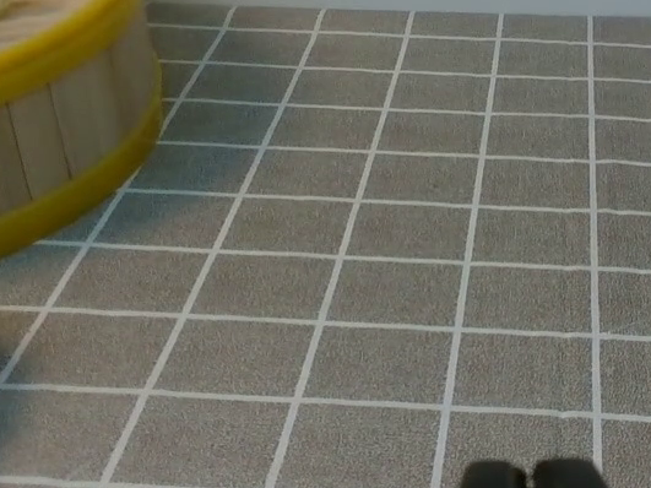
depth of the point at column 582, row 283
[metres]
0.400 metres
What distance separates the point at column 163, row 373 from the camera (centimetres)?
37.7 centimetres
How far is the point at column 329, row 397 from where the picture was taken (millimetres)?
361 millimetres
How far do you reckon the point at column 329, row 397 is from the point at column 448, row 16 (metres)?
0.308 metres
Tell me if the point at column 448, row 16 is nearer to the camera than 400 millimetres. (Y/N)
N
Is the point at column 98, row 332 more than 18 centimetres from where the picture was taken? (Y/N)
Y
